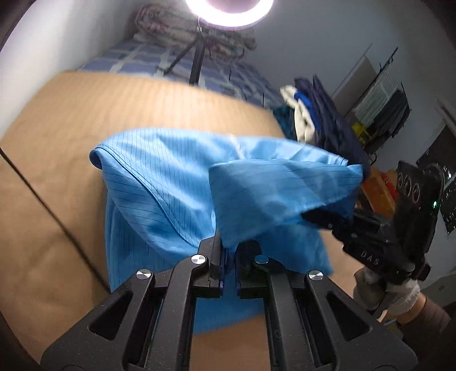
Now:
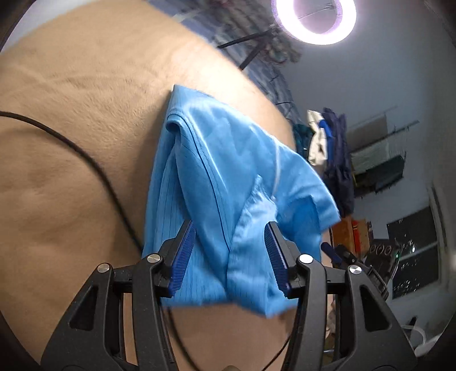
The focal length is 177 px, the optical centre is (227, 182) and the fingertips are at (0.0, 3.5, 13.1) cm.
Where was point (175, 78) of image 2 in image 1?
[117, 131]
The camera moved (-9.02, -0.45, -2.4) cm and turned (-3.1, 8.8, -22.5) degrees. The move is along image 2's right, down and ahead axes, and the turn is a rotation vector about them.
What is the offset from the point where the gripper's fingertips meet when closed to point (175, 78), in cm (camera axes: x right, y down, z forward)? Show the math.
Same point in image 1: (117, 131)
Lens distortion: too large to triangulate
Estimated depth ~ 23.6 cm
Right of the camera ~ -8.2 cm
Down from the camera ~ -16.4 cm
Offset = (right, down, depth) - fingertips = (-8.2, -16.4, 23.6) - (0.0, 3.5, 13.1) = (-8.2, -19.9, 10.5) cm
Between the fingers? no
